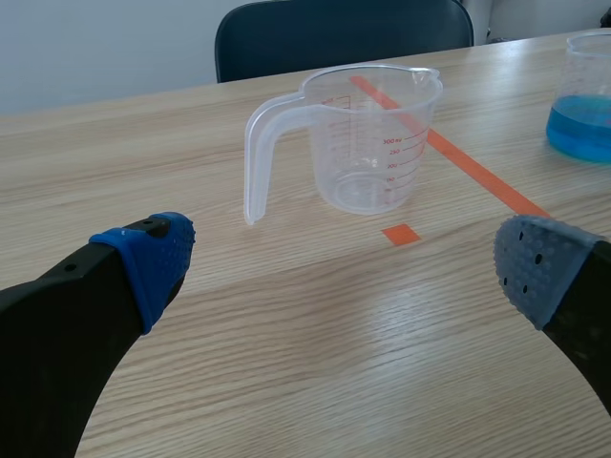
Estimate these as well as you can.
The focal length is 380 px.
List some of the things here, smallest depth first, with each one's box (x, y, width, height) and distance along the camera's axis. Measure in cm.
- clear plastic measuring cup: [244, 64, 198, 160]; 22.6 cm
- orange tape: [382, 224, 39, 22]; 26.3 cm
- orange tape: [350, 76, 199, 141]; 28.7 cm
- clear plastic measuring cup: [547, 31, 64, 131]; 30.9 cm
- dark blue chair: [216, 0, 258, 82]; 60.2 cm

